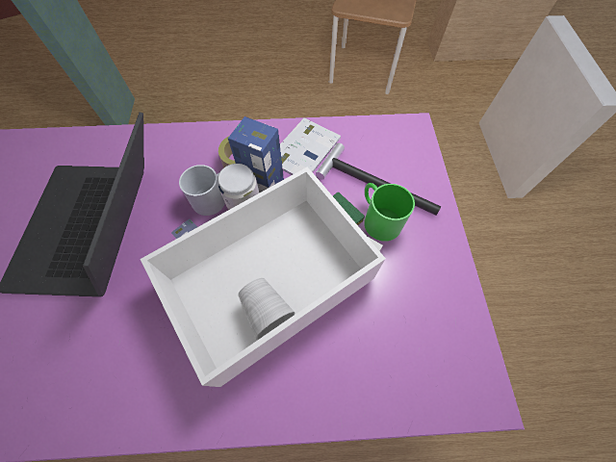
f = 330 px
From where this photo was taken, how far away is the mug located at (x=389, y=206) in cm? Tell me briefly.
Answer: I'd say 78.1 cm.
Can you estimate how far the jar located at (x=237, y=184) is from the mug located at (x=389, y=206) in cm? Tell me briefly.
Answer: roughly 36.1 cm
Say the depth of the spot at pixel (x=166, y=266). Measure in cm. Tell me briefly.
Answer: Roughly 66.3 cm.
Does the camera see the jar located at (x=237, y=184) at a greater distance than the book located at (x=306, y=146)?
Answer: Nope
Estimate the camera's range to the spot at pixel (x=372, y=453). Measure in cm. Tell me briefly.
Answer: Close to 125.3 cm.
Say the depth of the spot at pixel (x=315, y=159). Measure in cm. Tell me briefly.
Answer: I'd estimate 85.4 cm.
